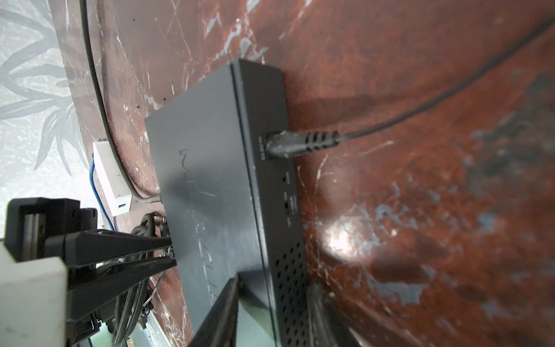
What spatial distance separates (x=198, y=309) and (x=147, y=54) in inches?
7.63

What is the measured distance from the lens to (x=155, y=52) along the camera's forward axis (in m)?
0.157

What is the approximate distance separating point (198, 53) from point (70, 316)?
175mm

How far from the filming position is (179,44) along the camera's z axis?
0.131 metres

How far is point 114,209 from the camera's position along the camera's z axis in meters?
0.307

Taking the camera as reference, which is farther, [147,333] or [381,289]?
[147,333]

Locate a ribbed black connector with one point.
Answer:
[303,141]

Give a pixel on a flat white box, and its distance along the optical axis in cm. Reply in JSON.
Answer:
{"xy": [112, 180], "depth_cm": 29.4}

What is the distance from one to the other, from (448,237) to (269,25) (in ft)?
0.317

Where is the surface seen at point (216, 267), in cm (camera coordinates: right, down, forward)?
(-2.8, 4.6, 10.3)

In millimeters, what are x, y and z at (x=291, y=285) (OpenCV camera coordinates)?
(9, 46, 86)

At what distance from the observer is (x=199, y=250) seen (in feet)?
0.372

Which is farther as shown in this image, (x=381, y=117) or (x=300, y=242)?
(x=300, y=242)

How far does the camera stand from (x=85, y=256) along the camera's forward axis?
0.437ft

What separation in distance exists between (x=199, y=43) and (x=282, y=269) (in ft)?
0.412

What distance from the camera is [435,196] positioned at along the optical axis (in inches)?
2.27

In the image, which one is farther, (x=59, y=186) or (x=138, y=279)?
(x=59, y=186)

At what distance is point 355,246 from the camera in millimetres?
77

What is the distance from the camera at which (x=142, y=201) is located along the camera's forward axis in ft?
0.845
